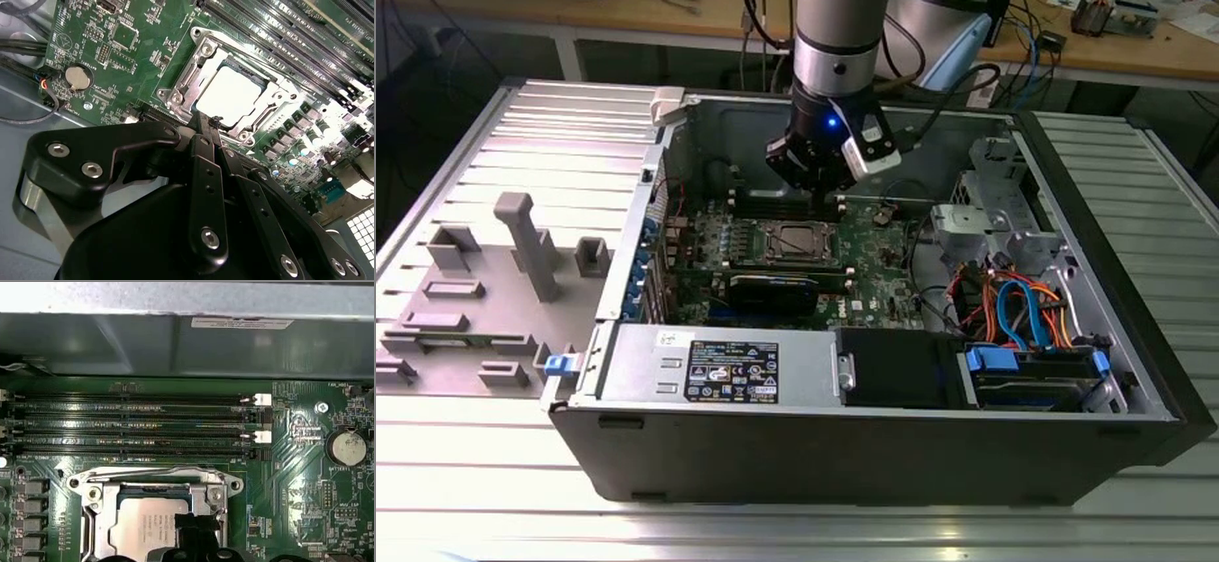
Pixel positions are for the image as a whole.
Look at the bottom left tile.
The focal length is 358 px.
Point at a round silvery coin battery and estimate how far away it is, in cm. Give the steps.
Pixel: (346, 446)
Endpoints: (324, 447), (367, 447)
Size in pixels = 367 - 324 = 43 px
Real size ≈ 2.4 cm
Distance = focal length · real size / size in pixels = 358 · 2.4 / 43 = 20.0 cm
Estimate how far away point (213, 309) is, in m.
0.066
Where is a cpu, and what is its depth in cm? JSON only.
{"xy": [142, 523], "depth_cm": 19.9}
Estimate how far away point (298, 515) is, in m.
0.209
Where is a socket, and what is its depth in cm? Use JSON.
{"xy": [92, 481], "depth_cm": 20.6}
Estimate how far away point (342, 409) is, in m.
0.215
